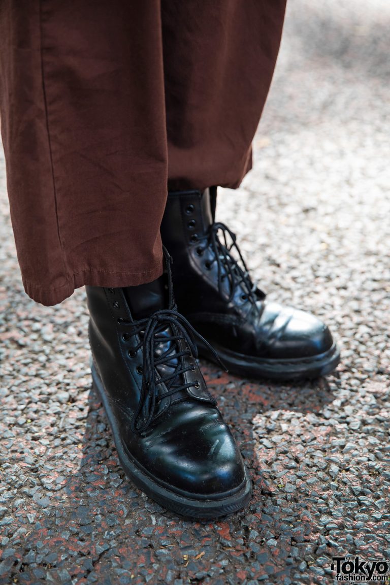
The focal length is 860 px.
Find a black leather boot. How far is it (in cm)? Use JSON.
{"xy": [163, 401], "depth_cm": 88.8}
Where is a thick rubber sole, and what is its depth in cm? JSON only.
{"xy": [164, 491], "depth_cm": 85.6}
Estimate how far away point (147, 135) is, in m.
0.810
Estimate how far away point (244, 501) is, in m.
0.850
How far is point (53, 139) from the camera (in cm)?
78.5
